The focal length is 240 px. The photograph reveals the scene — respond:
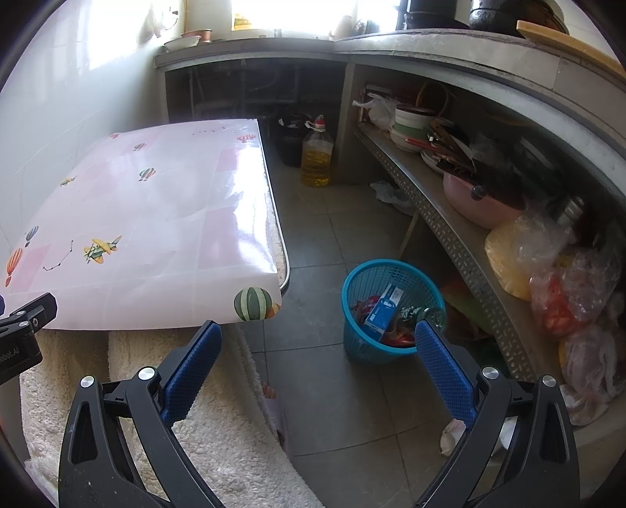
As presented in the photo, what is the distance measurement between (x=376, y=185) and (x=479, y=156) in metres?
0.67

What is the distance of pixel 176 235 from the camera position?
0.750 feet

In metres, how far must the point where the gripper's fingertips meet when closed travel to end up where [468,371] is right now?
0.08

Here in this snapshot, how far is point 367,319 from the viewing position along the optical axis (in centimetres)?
48.5

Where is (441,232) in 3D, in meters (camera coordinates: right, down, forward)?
(0.289, -0.060, 0.523)

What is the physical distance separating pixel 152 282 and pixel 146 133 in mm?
618

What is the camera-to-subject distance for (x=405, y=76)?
839mm

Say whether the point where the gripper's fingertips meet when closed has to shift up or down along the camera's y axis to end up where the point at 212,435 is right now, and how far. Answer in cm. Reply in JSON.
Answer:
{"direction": "down", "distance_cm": 10.7}

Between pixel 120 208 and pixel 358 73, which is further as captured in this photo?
pixel 358 73

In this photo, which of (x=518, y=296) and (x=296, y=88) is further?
(x=296, y=88)

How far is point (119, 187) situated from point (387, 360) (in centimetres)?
66.8

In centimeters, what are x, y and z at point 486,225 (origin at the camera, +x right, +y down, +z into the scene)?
(40.3, -7.8, 48.0)

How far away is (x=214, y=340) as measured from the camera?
10.1 cm

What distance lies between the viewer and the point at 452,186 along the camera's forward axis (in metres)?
0.51

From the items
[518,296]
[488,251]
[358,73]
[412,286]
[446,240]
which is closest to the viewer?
[518,296]

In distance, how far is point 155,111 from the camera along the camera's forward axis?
88.0 centimetres

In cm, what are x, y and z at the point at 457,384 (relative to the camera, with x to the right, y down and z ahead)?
(4.9, 4.5, 6.7)

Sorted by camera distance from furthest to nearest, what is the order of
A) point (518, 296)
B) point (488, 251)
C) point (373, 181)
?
point (373, 181) > point (488, 251) > point (518, 296)

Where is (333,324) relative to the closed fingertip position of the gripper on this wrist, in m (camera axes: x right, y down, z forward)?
(0.037, 0.161, 0.564)

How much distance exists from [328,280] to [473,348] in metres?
0.54

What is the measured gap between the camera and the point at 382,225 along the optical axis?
1046 mm

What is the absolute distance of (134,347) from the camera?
0.15 m

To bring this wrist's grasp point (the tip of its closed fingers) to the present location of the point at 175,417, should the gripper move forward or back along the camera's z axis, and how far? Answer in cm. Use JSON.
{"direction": "back", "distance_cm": 7.3}

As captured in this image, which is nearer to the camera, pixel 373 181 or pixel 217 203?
pixel 217 203

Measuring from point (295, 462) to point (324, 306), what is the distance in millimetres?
470

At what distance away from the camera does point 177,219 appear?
24.9 centimetres

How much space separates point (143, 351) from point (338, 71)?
5.492 feet
